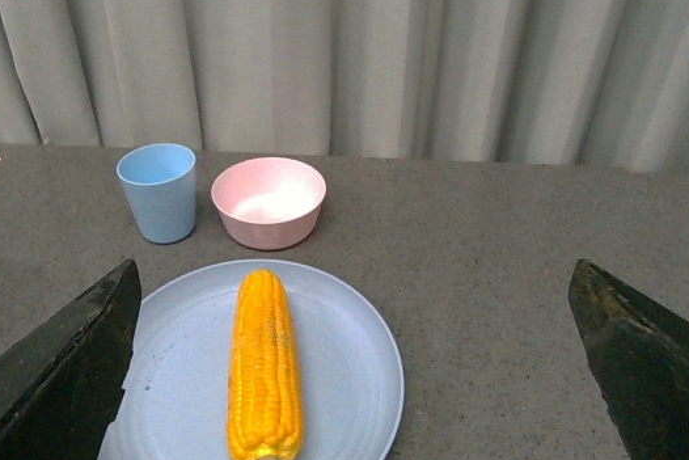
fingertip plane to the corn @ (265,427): 11 cm
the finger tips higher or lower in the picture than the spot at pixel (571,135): lower
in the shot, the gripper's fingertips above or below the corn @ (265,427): above
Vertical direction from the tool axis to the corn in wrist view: down
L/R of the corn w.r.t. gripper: left
